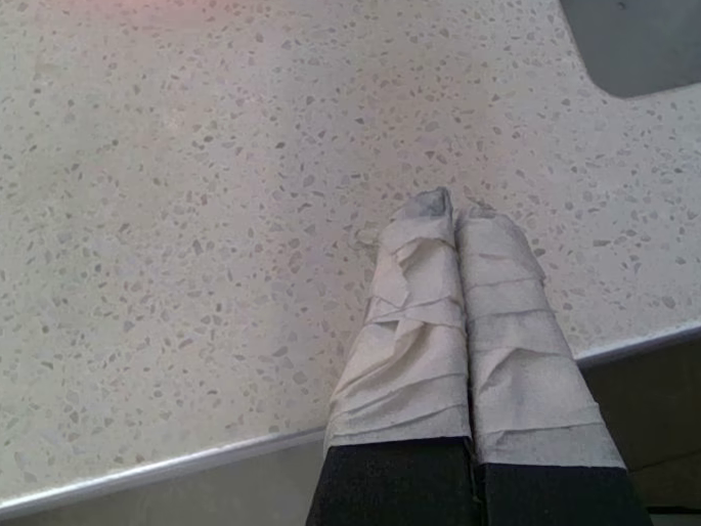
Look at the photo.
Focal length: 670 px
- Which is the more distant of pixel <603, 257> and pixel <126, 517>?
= pixel <126, 517>
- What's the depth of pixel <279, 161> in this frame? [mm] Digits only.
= 266
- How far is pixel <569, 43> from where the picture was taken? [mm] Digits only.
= 279
